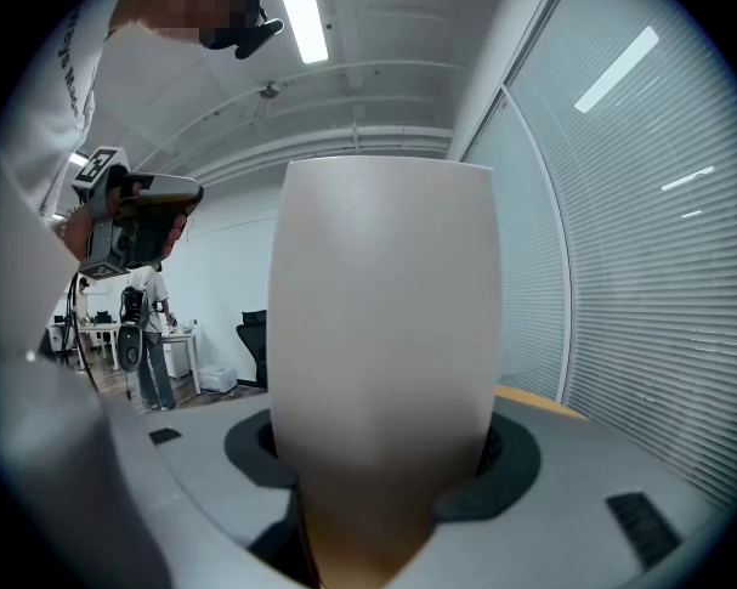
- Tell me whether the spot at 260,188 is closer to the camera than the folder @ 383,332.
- No
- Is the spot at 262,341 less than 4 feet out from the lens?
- No
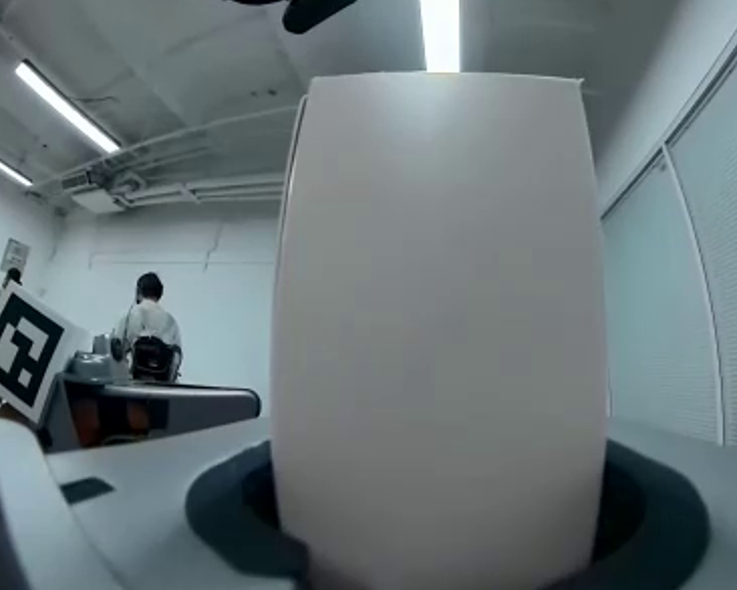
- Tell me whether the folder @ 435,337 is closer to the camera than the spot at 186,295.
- Yes
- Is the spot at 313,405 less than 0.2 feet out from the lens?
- No
